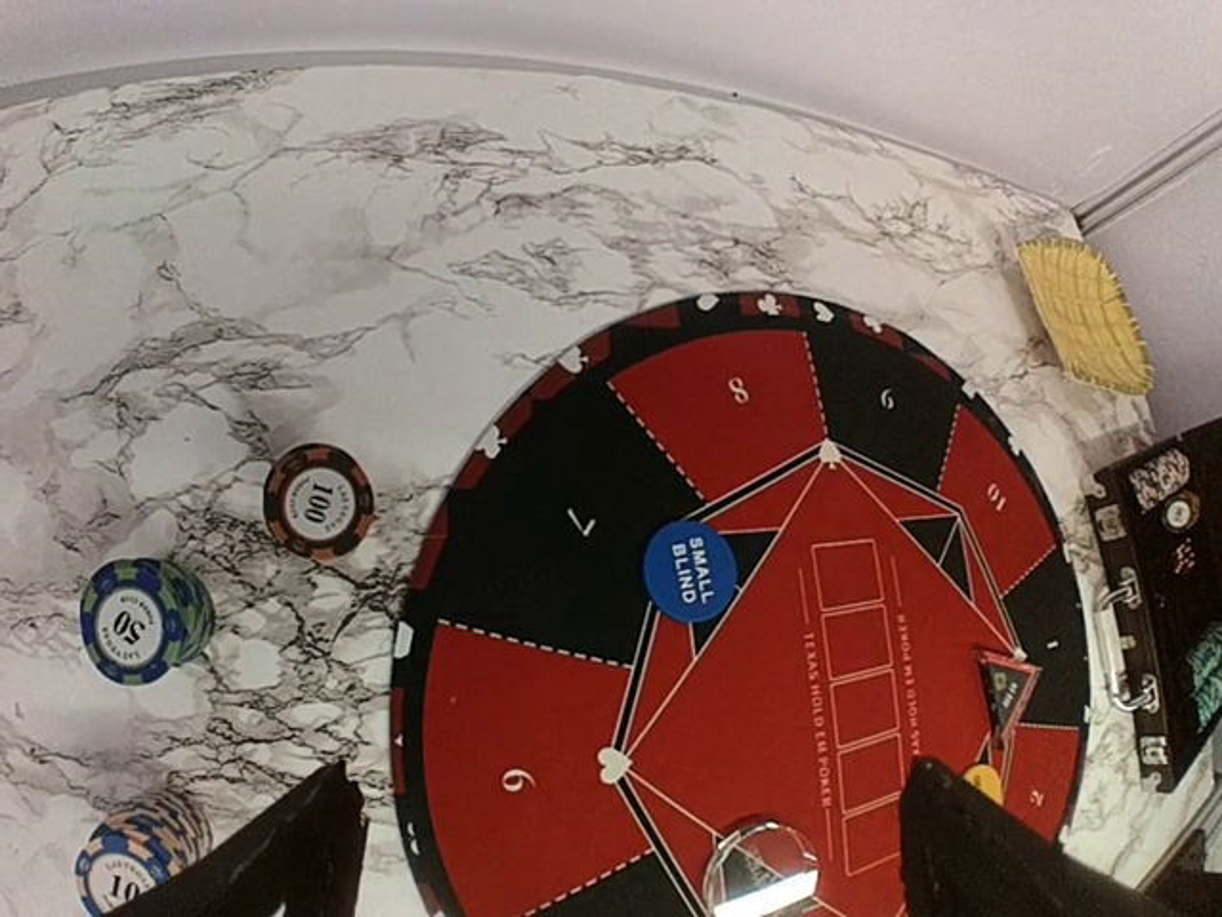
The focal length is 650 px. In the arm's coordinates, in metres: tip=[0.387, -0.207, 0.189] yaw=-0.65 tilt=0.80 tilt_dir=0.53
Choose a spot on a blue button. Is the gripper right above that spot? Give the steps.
Blue button: at (690, 558)
Where the gripper would land: (477, 718)
Error right in the image ~ 0.098 m
Error up in the image ~ 0.072 m
Image right, in the arm's axes = (cos(yaw), sin(yaw)) = (cos(-0.65), sin(-0.65)) = (0.796, -0.605)
Image up, in the arm's axes = (-sin(yaw), cos(yaw)) = (0.605, 0.796)
Move = error right * image right + error up * image up = 0.098 * (0.796, -0.605) + 0.072 * (0.605, 0.796) = (0.122, -0.002) m
New position = tip + move = (0.387, -0.207) + (0.122, -0.002) = (0.509, -0.209) m
Length of the move = sqrt(0.122**2 + (-0.002)**2) = 0.122 m
Lined up (within 0.02 m)? 0.122 >= 0.02, so no
